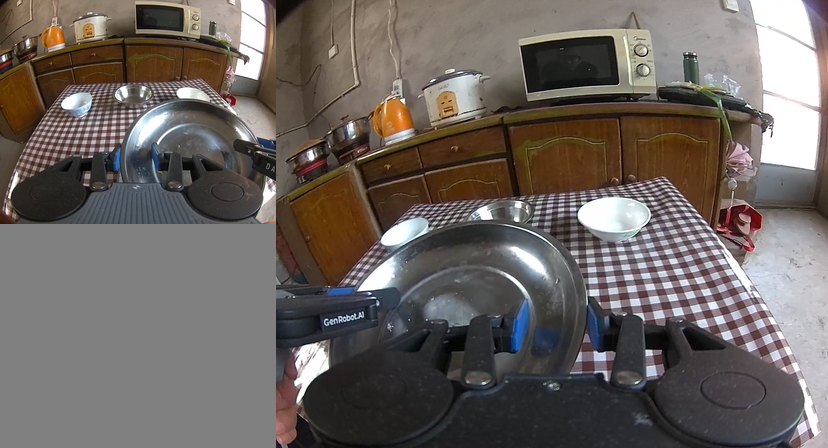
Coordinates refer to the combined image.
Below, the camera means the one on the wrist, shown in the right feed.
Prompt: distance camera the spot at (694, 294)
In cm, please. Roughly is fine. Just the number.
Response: 36

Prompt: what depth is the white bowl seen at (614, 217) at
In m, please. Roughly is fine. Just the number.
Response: 0.57

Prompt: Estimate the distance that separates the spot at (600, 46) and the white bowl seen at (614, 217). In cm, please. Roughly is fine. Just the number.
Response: 61

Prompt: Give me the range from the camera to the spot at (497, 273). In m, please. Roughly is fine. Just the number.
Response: 0.19

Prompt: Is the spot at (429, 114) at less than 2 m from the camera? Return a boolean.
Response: True

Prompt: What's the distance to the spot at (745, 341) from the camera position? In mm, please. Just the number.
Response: 257

